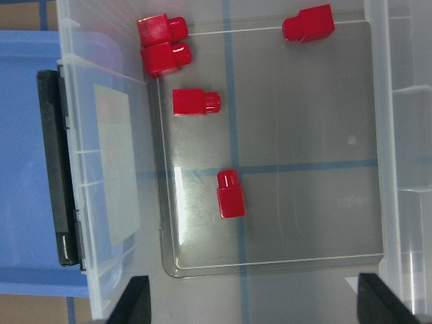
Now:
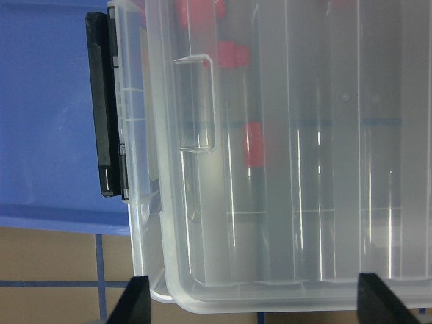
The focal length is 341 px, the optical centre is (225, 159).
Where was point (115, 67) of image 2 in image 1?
[67, 129]
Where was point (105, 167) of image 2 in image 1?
[62, 234]
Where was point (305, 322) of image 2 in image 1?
out of view
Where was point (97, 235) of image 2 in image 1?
[68, 298]
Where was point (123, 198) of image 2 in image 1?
[82, 268]
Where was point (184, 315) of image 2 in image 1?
out of view
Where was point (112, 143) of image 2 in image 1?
[69, 208]
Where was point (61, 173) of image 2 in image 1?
[26, 231]
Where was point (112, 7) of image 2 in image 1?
[62, 66]
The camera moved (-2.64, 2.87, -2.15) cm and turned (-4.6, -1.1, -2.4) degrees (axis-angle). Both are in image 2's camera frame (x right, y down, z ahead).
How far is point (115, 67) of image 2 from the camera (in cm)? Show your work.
Match in image 1: (67, 129)
Lens distortion: small
With the camera's turn undone = (67, 129) rotated by (4.6, 1.1, 2.4) degrees = (75, 95)
Shift in x = 75 - 115 = -40 px
Pixels from centre = 75 - 225 = -150 px
Depth = (focal length * move right - pixels from centre * move ahead) / shift = (341 * (-2.64) - (-150) * (-2.15)) / (-40) = (-900.24 - 322.5) / (-40) = -1222.74 / (-40) = 30.6 cm
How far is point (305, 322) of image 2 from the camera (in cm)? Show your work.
Match in image 1: out of view, so can't triangulate
Depth ≈ 51.1 cm
